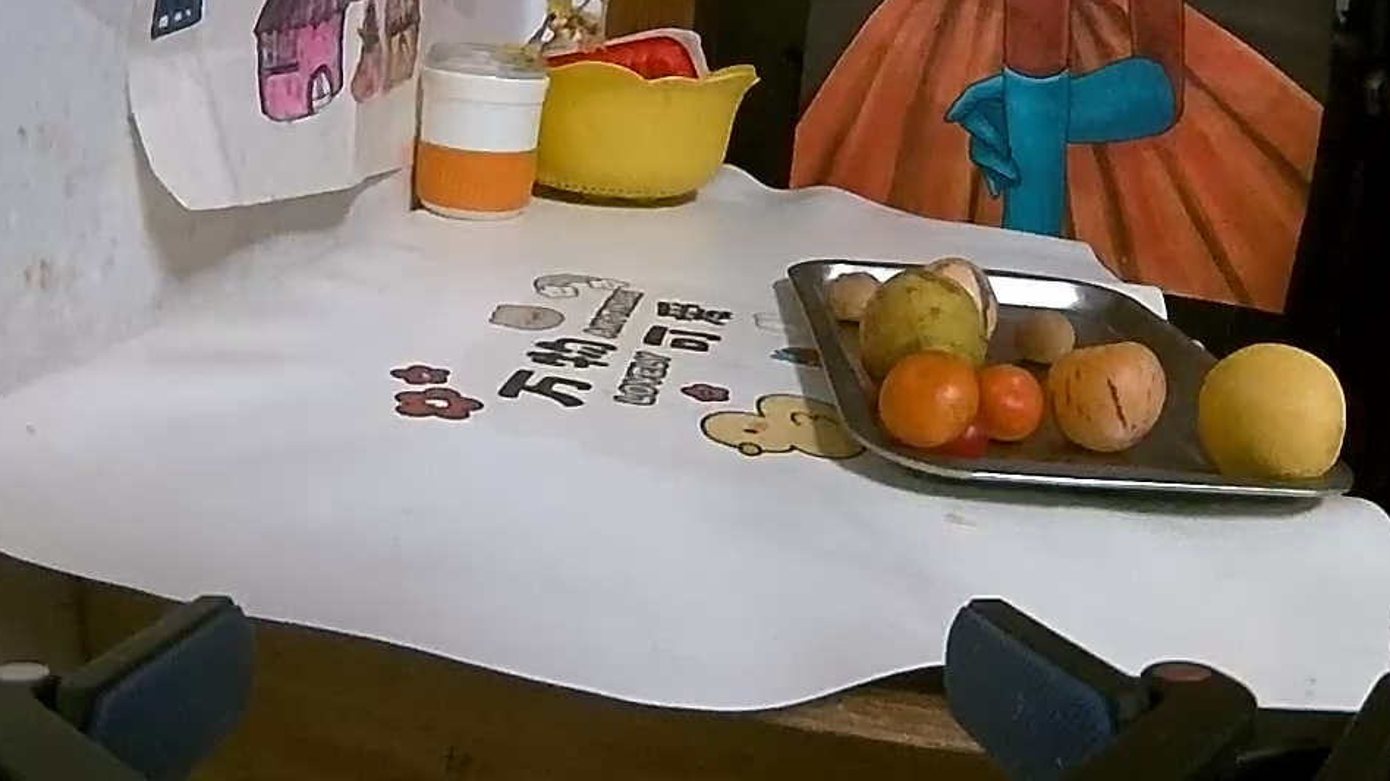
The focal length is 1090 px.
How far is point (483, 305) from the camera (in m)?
0.505
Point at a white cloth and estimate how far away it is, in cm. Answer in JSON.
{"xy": [242, 454], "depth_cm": 31.2}
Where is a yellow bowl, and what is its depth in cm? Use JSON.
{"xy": [618, 137], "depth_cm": 73.2}
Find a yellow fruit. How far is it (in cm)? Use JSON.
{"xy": [1269, 402], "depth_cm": 33.1}
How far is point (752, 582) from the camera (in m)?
0.273
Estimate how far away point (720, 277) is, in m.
0.604
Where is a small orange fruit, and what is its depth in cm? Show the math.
Position in the image: (927, 402)
Edge pixels: (906, 445), (952, 353)
Apparent size = sqrt((952 - 906)^2 + (445 - 353)^2) = 103 px
True size ≈ 3.3 cm
Depth = focal length * true size / apparent size = 1090 * 3.3 / 103 = 34.9 cm
